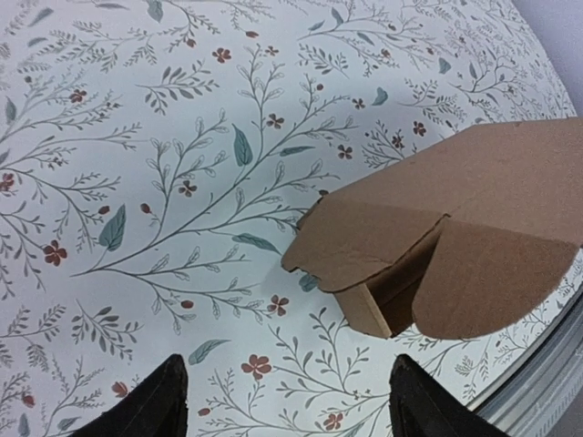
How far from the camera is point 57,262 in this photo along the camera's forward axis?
0.17 m

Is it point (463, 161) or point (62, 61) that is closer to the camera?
point (463, 161)

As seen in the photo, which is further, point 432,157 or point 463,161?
point 432,157

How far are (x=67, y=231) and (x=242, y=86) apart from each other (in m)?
0.18

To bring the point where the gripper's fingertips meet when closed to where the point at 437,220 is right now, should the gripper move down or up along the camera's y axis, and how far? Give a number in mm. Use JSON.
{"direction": "up", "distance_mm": 50}

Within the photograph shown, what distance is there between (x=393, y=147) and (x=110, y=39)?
0.911 feet

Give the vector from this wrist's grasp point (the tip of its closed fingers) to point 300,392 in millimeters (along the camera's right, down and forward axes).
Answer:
(8, 77, 107)

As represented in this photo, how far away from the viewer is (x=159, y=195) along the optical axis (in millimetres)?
205

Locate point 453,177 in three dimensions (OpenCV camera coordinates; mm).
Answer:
(78, -18, 133)

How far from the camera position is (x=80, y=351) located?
0.545 feet

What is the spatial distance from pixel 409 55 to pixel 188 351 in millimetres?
361

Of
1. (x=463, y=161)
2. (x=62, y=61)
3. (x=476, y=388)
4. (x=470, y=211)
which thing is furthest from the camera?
(x=476, y=388)

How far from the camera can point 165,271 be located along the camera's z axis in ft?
0.64

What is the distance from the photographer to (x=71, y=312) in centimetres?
17.1

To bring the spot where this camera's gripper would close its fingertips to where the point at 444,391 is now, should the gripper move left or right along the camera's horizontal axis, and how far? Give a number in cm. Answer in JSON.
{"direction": "right", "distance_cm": 4.1}

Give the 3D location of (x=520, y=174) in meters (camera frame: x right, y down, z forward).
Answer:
(0.100, -0.017, 0.108)

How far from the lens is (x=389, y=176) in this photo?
175 mm

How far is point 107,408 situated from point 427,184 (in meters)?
0.24

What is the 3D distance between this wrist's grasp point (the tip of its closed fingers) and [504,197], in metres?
0.10

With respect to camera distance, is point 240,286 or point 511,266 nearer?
point 511,266

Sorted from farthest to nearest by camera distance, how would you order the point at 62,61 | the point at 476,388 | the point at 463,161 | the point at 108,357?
the point at 476,388 → the point at 62,61 → the point at 108,357 → the point at 463,161

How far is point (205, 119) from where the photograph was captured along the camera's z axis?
8.88 inches

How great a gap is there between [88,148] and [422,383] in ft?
0.80

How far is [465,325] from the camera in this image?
2.85 inches

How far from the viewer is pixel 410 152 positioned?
0.887ft

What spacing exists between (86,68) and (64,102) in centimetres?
3.6

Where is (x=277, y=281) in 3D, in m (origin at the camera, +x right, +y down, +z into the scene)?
(-0.008, 0.047, 0.214)
